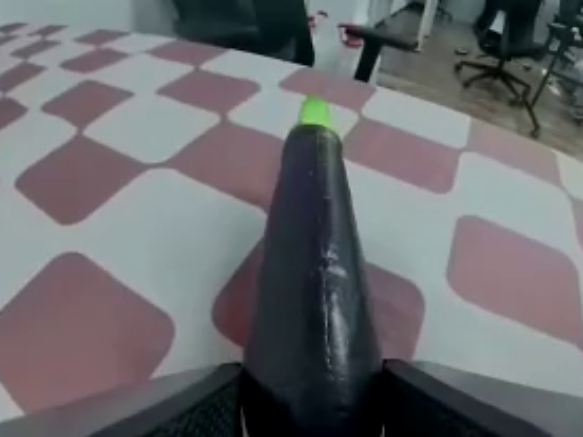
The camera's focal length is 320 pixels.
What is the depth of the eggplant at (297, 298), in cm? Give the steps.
Physical size ≈ 3.8 cm
Edges: (257, 297), (371, 300)
Apparent size = √((371 − 257)² + (300 − 297)²) = 114 px
Distance = focal length × physical size / apparent size = 320 × 3.8 / 114 = 10.7 cm
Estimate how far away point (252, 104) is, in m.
0.249
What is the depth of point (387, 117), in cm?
25.3
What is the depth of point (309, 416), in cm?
8.1
